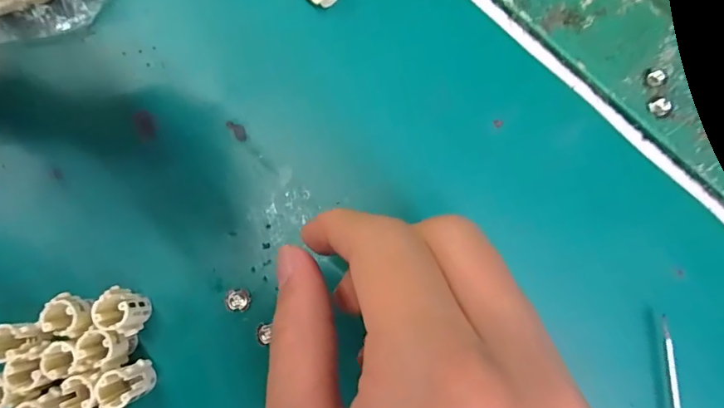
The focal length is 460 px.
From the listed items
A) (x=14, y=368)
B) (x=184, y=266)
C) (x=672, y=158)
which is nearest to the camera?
(x=14, y=368)

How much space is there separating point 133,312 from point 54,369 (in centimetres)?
3.5

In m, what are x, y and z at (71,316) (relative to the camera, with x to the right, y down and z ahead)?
(-0.115, 0.045, 0.184)

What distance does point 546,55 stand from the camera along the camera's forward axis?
8.48 inches

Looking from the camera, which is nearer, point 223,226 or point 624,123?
point 624,123

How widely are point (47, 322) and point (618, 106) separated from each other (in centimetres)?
25.7

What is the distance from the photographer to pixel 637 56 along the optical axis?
0.690ft

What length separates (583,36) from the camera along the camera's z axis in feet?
0.70

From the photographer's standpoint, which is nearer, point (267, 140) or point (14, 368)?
point (14, 368)

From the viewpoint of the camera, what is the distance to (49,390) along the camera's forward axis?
0.18 meters

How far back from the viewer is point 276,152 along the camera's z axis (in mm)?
243

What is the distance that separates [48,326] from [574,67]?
0.816 feet

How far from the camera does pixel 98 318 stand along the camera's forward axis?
0.18 meters

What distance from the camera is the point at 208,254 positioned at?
235mm

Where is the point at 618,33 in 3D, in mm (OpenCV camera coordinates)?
(118, -78, 212)

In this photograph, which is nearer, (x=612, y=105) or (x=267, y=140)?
(x=612, y=105)

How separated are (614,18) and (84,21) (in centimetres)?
25.1

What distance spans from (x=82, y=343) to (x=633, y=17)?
0.28m

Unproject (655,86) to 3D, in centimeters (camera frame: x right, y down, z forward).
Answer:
(13.1, -5.2, 20.7)

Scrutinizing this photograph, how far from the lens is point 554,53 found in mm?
215

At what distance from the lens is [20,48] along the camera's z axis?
223mm

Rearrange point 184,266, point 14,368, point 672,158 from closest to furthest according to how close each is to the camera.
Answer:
point 14,368, point 672,158, point 184,266

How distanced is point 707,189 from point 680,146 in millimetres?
22
